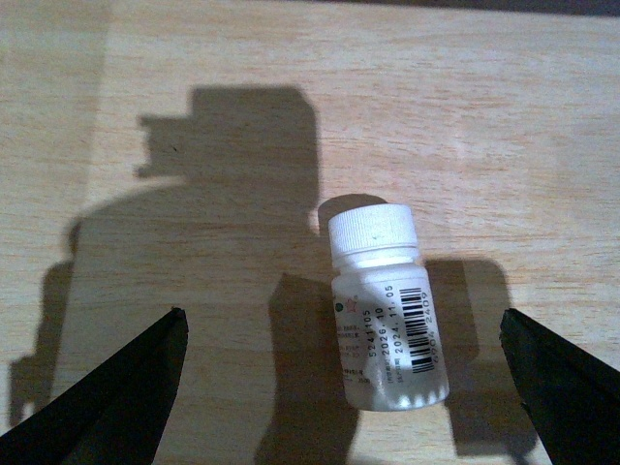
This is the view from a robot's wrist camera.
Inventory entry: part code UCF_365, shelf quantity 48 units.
(1) Please report the distance between the lens and the spot at pixel column 513, row 366. Answer in a sentence.
Solution: Relative to the camera, the spot at pixel column 513, row 366 sits at a depth of 97 millimeters.
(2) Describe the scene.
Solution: A small white bottle with a ribbed cap lies on a light wooden surface. Its label has a barcode, printed numbers and some red markings. Two dark gripper fingers reach in from the lower corners, and shadows fall across the wood.
(3) Which object has the greater depth, the point located at column 193, row 146 or the medicine bottle located at column 387, row 330? Answer in a sentence.
Solution: Comparing the medicine bottle located at column 387, row 330 and the point located at column 193, row 146, the more distant object is the point located at column 193, row 146.
(4) How far away from the viewer does the spot at pixel column 46, row 320 sit? Answer in a sentence.
Solution: The spot at pixel column 46, row 320 appears at a camera distance of 129 millimeters.
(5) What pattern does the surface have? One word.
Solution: Woodgrain
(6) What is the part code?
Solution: The part code is UCF_365.
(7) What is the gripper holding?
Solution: Nothing; it's empty.
